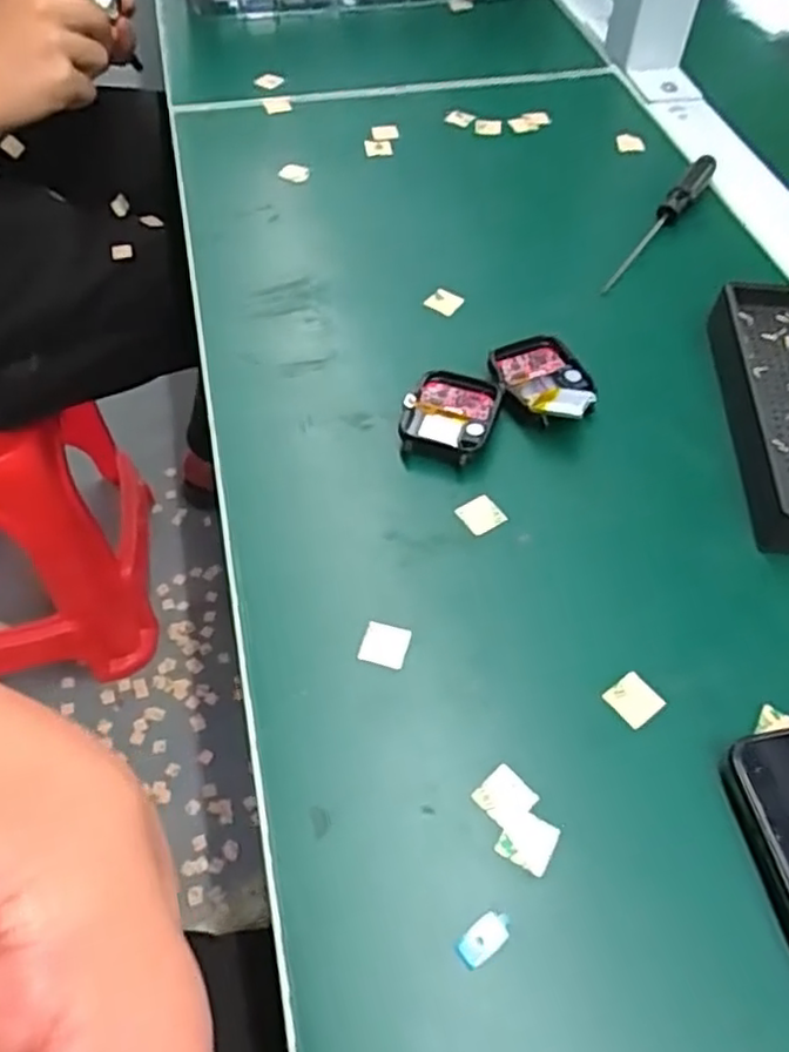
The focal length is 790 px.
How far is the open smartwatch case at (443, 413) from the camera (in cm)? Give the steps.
Opposite edges: (401, 405), (495, 423)
Physical span parallel to the image plane ≈ 4.1 cm
Apparent span = √((495 − 401)² + (423 − 405)²) = 96 px
Distance = focal length × physical span ÷ apparent span = 790 × 4.1 ÷ 96 = 33.7 cm
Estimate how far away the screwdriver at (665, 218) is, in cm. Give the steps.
Opposite edges: (714, 157), (603, 294)
Physical span parallel to the image plane ≈ 9.4 cm
Apparent span = √((714 − 603)² + (294 − 157)²) = 176 px
Distance = focal length × physical span ÷ apparent span = 790 × 9.4 ÷ 176 = 42.2 cm
